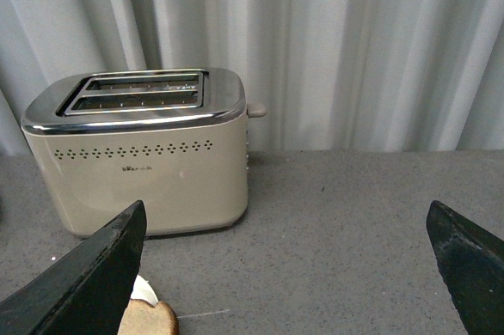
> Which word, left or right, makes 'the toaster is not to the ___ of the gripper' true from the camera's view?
right
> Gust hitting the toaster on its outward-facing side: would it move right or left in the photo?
right
